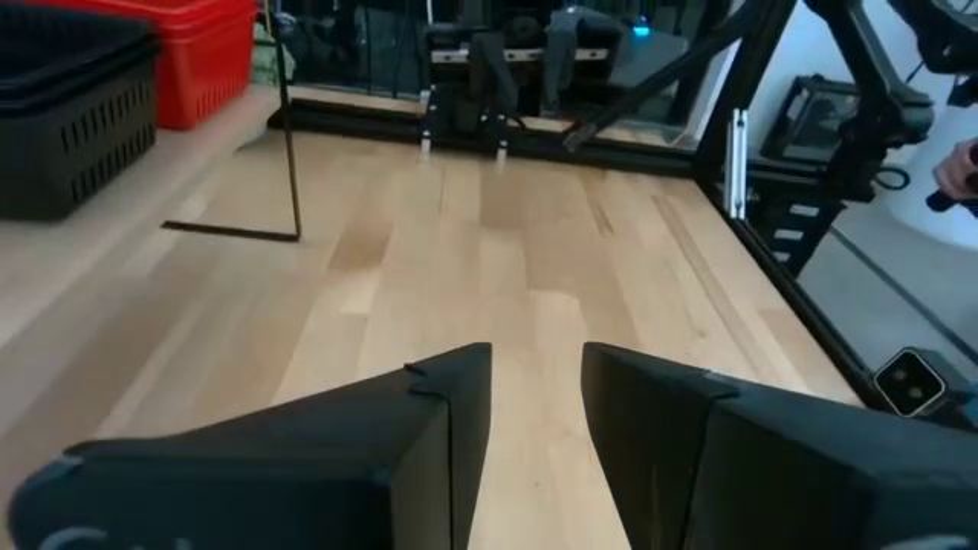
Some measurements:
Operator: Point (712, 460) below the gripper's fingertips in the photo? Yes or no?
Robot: Yes.
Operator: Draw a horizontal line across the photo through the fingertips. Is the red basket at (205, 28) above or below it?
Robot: Above.
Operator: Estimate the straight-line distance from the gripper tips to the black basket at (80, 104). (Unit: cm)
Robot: 22.3
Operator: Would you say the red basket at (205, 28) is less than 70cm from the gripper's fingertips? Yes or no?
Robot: Yes.
